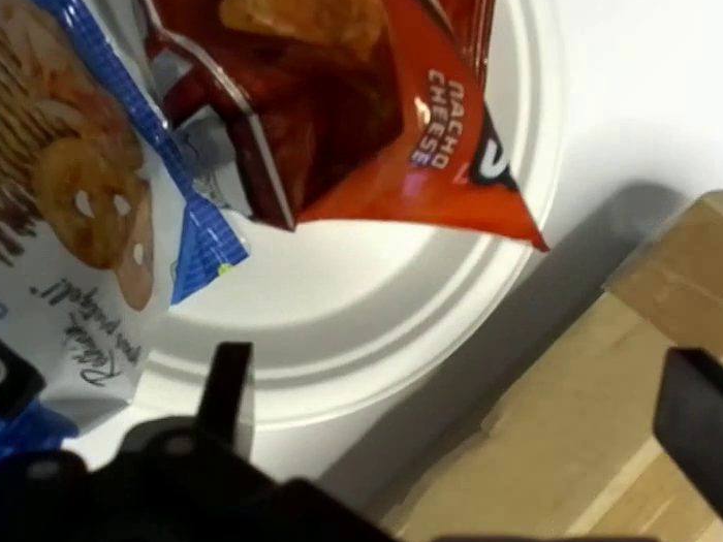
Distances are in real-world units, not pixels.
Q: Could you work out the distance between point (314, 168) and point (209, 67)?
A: 4.2 cm
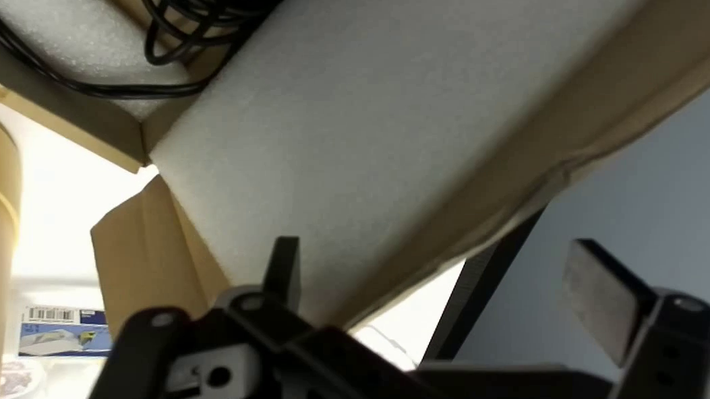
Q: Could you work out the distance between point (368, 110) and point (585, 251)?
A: 8.4 cm
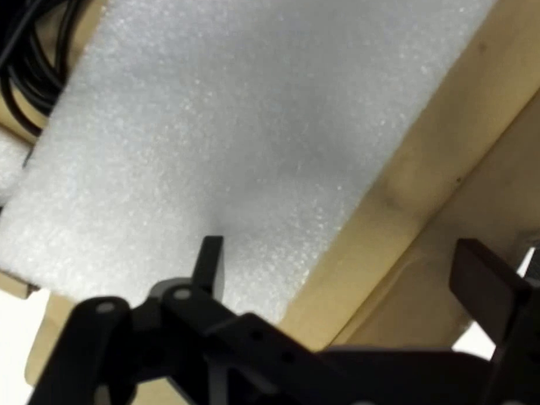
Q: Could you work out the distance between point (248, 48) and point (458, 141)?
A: 8.5 cm
